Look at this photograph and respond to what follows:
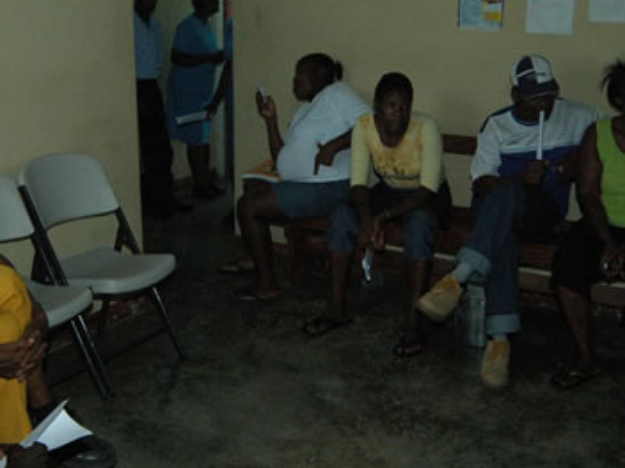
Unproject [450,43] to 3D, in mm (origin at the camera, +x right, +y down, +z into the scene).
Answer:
(766, -1065, 4908)

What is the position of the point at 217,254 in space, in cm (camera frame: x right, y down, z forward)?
(-61, 13, 559)

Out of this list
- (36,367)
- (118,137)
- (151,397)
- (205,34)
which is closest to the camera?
(36,367)

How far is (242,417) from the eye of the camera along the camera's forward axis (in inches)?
138

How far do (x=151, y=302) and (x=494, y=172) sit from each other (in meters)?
1.79

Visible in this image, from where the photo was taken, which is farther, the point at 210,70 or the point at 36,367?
the point at 210,70

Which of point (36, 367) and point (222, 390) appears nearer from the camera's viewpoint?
point (36, 367)

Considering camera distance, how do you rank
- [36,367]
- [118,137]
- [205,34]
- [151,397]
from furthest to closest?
[205,34] → [118,137] → [151,397] → [36,367]

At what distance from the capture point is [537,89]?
410cm

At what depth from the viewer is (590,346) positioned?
12.8 ft

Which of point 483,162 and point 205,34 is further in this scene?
point 205,34

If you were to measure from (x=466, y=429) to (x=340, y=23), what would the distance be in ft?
8.78

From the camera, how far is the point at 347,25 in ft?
16.9

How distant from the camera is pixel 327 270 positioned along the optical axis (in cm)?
531

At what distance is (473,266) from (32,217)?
1.95m

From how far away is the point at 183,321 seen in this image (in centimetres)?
449

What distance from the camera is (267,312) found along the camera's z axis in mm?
4637

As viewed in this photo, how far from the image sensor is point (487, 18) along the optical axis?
4.77 metres

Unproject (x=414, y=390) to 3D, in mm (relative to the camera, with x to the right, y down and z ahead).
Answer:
(431, 665, 3778)

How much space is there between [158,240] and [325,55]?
70.5 inches

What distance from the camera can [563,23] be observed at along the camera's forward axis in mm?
4599

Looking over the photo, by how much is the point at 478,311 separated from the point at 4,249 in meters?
2.22

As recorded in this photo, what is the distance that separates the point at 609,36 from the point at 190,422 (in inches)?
112
